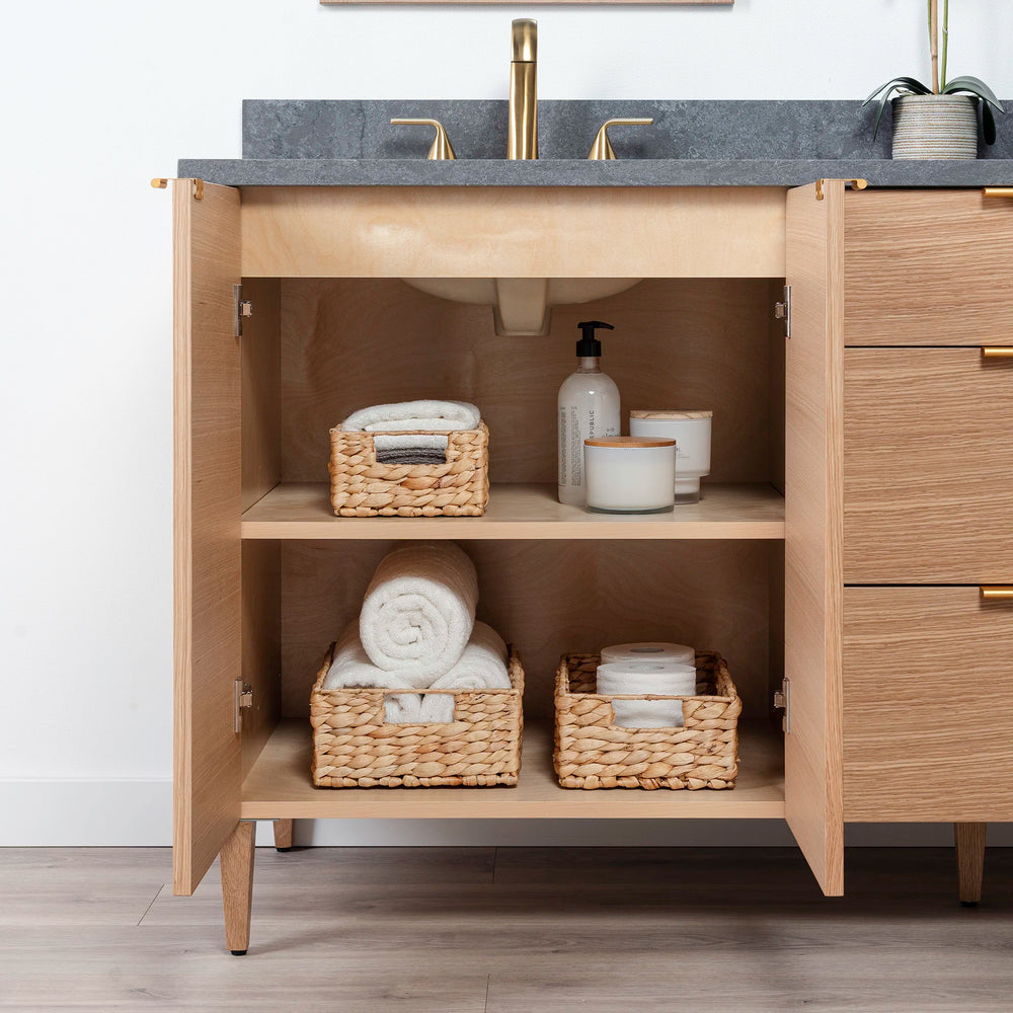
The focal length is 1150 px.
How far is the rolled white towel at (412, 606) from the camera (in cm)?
137.4
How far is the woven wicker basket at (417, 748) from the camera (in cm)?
135.9
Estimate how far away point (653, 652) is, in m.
1.512
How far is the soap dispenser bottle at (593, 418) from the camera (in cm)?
147.9
